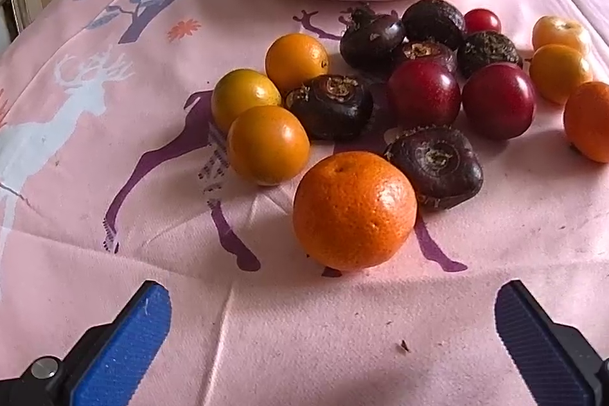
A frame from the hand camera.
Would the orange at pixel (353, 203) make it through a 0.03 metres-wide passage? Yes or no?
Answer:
no
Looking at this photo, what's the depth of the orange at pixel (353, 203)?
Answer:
0.133 metres
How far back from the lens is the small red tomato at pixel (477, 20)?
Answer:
0.242 metres
